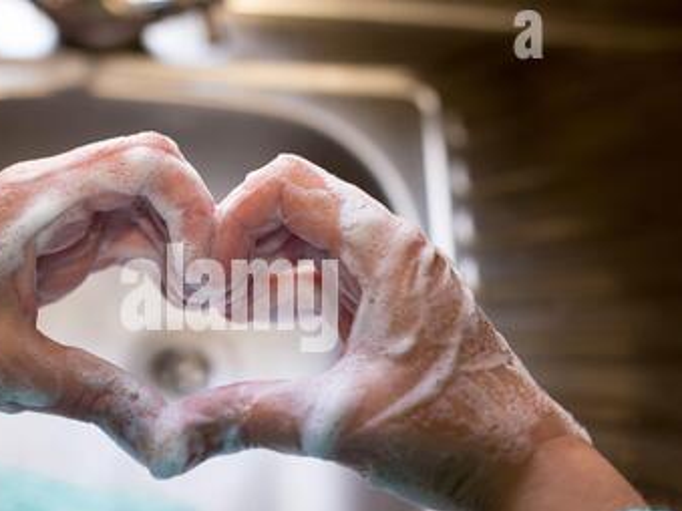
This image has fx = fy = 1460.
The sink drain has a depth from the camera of 1049 millimeters.
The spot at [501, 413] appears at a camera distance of 666 millimeters.
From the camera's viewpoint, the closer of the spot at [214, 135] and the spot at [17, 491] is the spot at [17, 491].
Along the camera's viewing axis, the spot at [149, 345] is 1051 millimeters out.
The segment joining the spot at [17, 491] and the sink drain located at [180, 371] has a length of 529 millimeters.
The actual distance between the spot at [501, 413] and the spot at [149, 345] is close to 427 millimeters.
